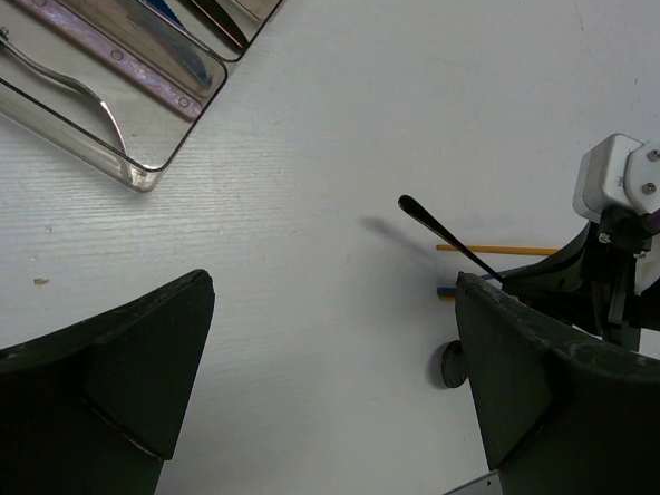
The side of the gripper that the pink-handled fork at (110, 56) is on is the left.
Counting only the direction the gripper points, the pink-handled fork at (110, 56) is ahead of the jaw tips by 17.1 cm.
